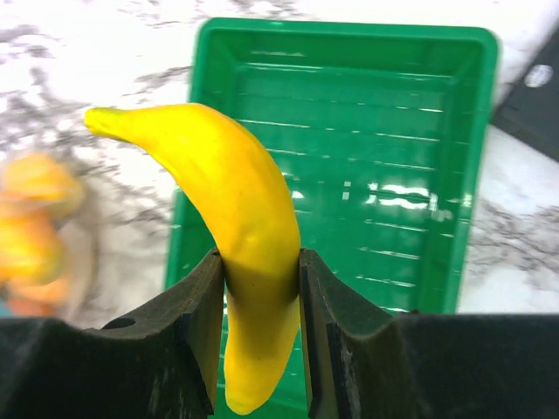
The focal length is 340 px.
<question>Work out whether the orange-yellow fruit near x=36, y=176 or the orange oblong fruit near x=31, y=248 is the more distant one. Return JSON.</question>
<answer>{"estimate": "orange-yellow fruit"}</answer>
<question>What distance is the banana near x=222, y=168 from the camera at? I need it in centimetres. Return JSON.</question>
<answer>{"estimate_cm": 12.0}</answer>
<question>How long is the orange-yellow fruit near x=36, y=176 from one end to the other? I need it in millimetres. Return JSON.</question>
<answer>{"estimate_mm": 88}</answer>
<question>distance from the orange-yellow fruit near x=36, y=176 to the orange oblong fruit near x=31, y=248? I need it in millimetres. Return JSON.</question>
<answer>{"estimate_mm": 97}</answer>
